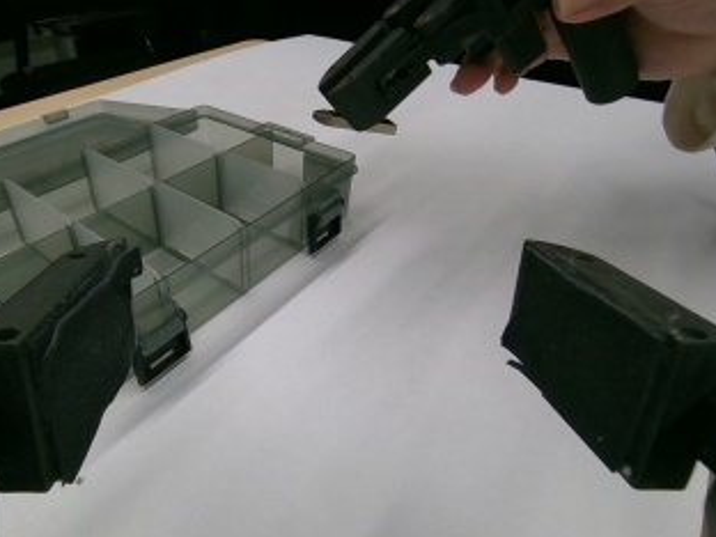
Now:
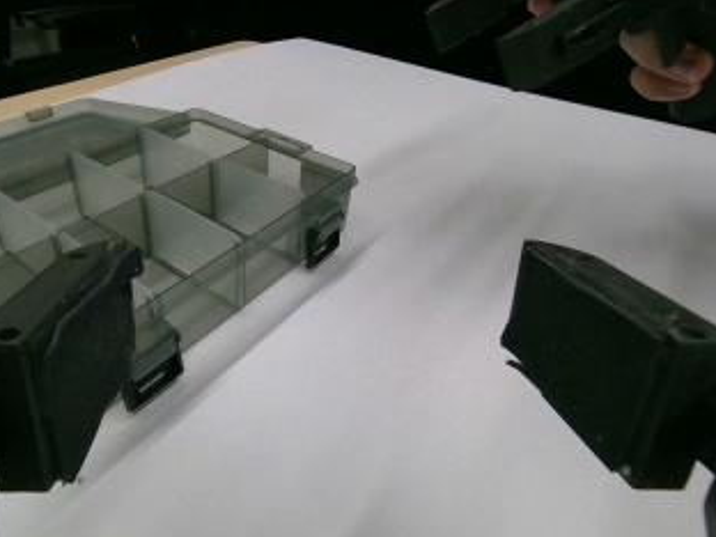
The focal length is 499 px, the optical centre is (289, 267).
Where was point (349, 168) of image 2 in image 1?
[349, 157]
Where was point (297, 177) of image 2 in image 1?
[300, 167]
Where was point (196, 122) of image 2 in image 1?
[203, 119]
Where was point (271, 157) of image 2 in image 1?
[276, 149]
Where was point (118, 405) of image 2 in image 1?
[131, 380]
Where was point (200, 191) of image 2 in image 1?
[207, 183]
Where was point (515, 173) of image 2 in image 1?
[517, 159]
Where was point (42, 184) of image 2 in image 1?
[59, 181]
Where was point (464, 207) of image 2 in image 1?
[465, 193]
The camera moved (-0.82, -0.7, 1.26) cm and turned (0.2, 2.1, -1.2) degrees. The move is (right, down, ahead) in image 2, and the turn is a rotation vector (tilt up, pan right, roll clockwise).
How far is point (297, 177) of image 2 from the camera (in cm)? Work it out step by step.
Match in image 1: (300, 167)
Lens distortion: small
Corrected for the turn = (300, 167) rotated by (-0.2, -2.1, 1.2) degrees = (284, 169)
Parallax in x = 284 − 297 = -13 px
Pixels from centre = 284 − 289 = -5 px
Depth = (focal length × move right − pixels from centre × move ahead) ÷ parallax = (499 × (-0.82) − (-5) × 1.26) ÷ (-13) = (-409.18 − (-6.3)) ÷ (-13) = -402.88 ÷ (-13) = 31.0 cm
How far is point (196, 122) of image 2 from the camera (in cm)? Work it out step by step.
Match in image 1: (203, 119)
Lens distortion: small
Corrected for the turn = (203, 119) rotated by (-0.2, -2.1, 1.2) degrees = (187, 118)
Parallax in x = 187 − 196 = -9 px, too small to triangulate
Depth by eye ≈ 33.6 cm
